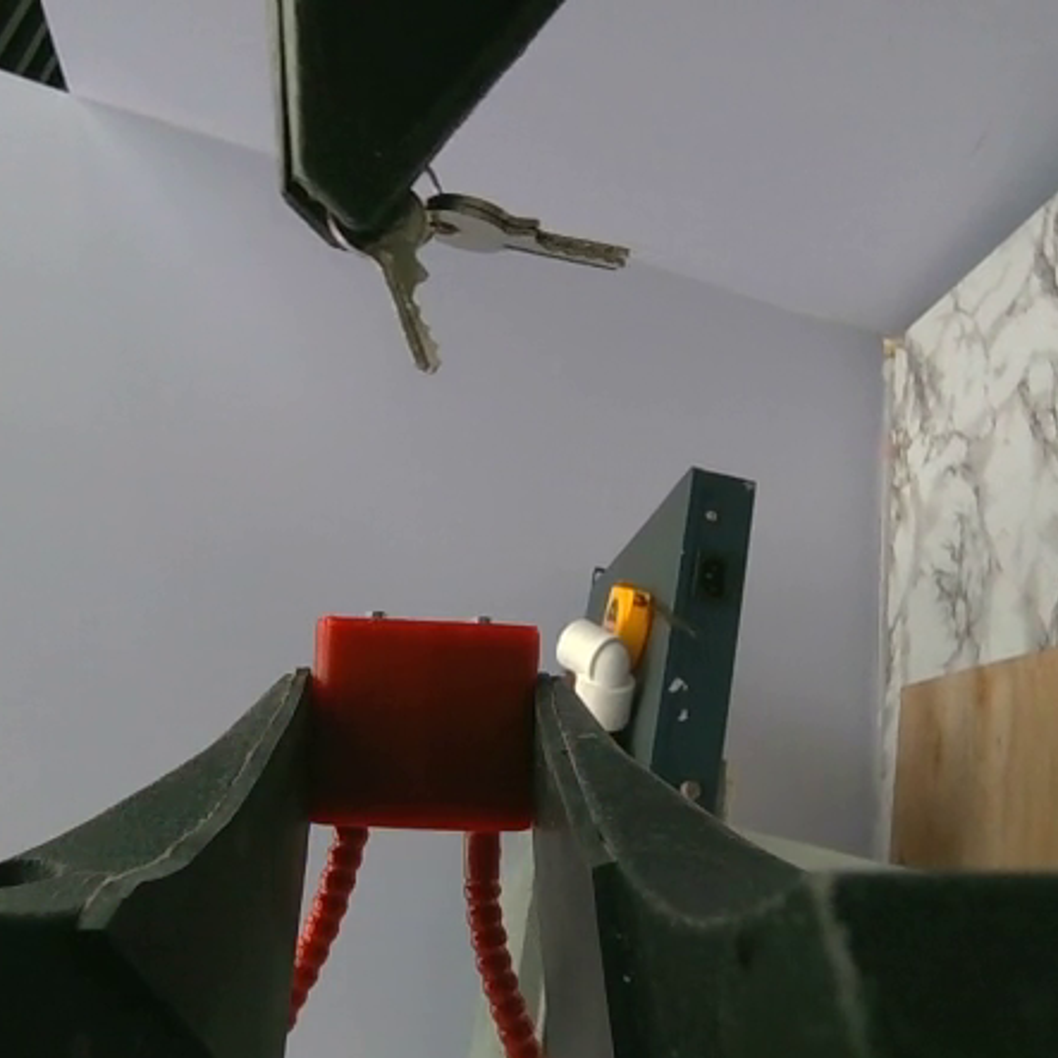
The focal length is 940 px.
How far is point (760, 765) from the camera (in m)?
0.87
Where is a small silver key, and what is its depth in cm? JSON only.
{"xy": [395, 251], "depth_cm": 13.8}
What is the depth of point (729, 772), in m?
0.86
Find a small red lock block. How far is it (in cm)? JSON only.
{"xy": [421, 703], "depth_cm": 13.5}
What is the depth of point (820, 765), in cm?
88.1
